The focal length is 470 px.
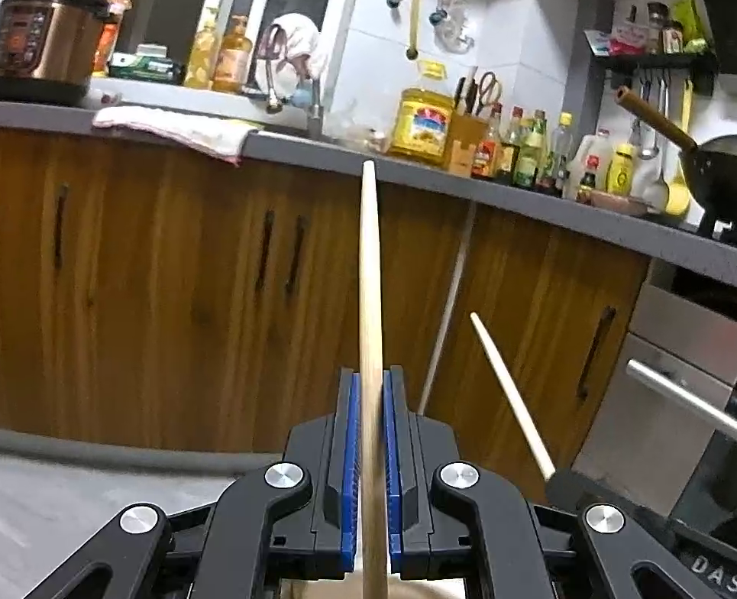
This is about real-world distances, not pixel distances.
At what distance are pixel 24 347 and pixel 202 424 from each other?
429mm

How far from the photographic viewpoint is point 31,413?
82.5 centimetres

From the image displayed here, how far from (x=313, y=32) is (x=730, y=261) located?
1.107 metres

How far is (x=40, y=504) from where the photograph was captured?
76.5cm

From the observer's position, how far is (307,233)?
91.2cm

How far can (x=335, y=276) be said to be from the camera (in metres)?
0.964

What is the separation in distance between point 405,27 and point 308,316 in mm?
1024

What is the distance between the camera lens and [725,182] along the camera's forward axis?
62.6cm

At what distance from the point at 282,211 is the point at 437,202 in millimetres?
333

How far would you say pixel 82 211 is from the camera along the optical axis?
0.741 m

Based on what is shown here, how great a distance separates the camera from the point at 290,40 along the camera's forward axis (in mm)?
1053

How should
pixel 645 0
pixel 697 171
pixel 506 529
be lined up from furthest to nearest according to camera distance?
pixel 645 0 → pixel 697 171 → pixel 506 529

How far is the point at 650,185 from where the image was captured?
1.119m

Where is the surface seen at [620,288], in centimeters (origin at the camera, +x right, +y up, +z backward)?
(38.0, 1.2, -63.8)

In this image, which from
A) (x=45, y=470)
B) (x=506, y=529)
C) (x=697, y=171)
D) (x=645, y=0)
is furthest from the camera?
(x=645, y=0)

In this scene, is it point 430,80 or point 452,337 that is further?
point 430,80

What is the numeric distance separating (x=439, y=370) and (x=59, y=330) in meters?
0.854

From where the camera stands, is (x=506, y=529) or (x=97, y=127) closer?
(x=506, y=529)

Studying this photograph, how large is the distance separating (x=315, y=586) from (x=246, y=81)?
145.2 centimetres

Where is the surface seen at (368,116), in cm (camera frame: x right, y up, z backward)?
(-0.1, 55.3, -135.0)

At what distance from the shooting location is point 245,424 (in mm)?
1015

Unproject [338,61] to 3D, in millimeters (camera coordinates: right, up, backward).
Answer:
(-97, 749, -1351)

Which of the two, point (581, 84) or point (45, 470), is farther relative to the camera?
point (581, 84)
